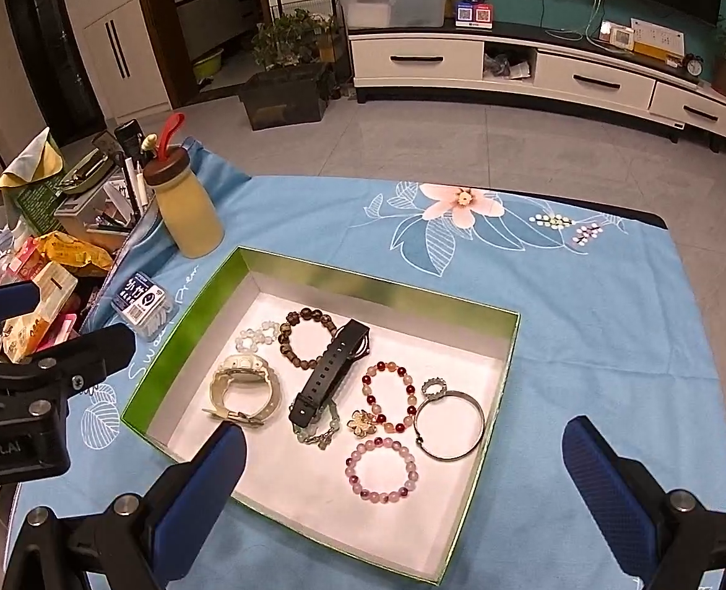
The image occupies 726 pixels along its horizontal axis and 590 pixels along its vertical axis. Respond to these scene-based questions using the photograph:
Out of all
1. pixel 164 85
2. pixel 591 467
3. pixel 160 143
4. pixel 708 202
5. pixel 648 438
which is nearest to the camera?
pixel 591 467

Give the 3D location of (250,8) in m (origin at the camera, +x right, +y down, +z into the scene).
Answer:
(-1.173, -2.762, 2.802)

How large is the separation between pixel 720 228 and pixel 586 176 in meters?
0.638

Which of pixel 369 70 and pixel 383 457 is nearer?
pixel 383 457

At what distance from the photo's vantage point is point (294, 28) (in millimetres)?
1510

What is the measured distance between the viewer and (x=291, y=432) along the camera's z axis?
313 millimetres

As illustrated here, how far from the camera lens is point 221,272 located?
1.162 feet

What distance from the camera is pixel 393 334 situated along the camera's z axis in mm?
361

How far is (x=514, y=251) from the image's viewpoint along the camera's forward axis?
1.359ft

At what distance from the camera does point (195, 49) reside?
94.18 inches

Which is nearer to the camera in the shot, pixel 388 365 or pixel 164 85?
pixel 388 365

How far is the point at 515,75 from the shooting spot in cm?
145.8

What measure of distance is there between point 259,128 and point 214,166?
1.418 metres

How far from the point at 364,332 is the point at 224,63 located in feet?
11.266

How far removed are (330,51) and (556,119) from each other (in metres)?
1.155

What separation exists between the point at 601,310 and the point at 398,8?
1609 mm

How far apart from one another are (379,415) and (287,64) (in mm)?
1936

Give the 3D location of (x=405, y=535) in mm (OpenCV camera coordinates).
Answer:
(28, 180, 245)

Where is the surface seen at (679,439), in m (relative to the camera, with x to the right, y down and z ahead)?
(0.289, 0.133, 0.242)

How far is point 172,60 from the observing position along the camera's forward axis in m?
2.037

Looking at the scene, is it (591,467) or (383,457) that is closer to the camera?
(591,467)

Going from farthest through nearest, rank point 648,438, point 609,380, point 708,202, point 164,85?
point 164,85 → point 708,202 → point 609,380 → point 648,438

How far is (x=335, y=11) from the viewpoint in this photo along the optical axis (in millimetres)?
1574
